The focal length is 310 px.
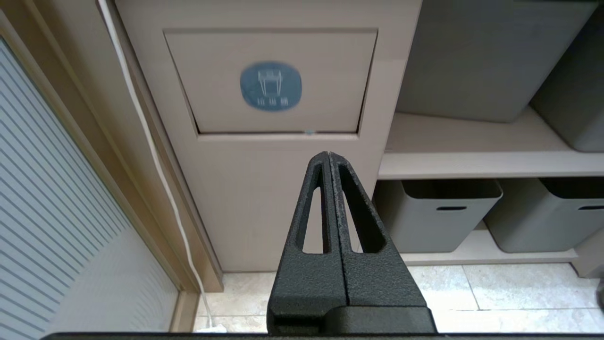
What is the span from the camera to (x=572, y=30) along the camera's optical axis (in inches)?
23.75

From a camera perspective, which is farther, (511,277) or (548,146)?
(511,277)

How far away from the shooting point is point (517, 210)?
35.05 inches

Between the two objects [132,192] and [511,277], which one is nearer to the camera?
[132,192]

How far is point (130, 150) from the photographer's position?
508mm

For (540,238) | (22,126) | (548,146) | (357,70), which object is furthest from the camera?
(540,238)

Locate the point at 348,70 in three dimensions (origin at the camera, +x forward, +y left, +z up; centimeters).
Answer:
(48.1, -7.4, 16.3)

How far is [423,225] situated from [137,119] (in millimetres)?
748

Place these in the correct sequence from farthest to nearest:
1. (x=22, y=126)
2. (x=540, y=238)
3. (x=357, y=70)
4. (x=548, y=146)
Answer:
(x=540, y=238), (x=548, y=146), (x=357, y=70), (x=22, y=126)

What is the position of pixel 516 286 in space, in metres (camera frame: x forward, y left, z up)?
(0.957, -0.677, -0.353)

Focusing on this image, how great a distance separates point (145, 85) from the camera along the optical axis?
0.47 m

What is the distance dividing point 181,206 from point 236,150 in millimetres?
171

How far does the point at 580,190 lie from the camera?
86.4cm

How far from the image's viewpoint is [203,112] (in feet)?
1.76

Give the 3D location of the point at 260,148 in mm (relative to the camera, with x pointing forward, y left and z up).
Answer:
(585, 78, 51)

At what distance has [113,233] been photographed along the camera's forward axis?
528 mm

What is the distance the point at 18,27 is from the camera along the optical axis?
1.064 feet

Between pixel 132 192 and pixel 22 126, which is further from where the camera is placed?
pixel 132 192

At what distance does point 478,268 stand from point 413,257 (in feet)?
0.72

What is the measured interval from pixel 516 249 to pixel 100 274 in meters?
1.11

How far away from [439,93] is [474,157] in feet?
0.58

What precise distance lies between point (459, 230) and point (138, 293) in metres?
0.83

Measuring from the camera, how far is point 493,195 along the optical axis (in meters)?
0.79
